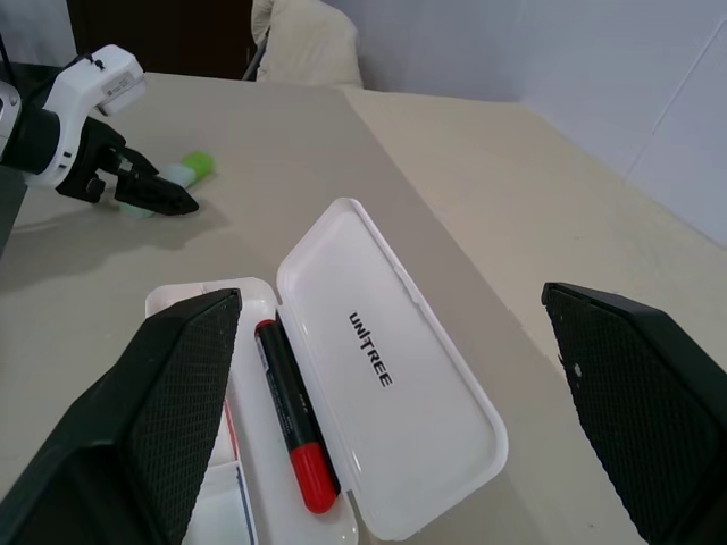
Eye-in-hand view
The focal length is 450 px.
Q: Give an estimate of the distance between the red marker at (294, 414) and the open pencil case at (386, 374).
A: 6.0 cm
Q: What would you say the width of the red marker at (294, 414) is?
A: 2.0 cm
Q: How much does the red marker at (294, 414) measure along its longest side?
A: 12.3 cm
